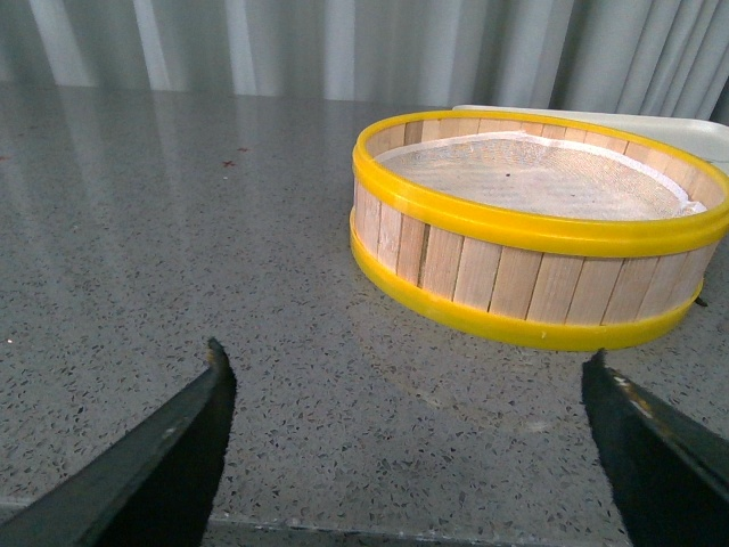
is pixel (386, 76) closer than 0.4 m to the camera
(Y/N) N.
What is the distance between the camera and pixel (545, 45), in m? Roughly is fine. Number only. 0.67
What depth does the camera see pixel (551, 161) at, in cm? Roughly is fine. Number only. 38
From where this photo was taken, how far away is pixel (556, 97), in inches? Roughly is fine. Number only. 29
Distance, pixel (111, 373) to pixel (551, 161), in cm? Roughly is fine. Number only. 35
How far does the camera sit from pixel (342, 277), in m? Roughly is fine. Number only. 0.27
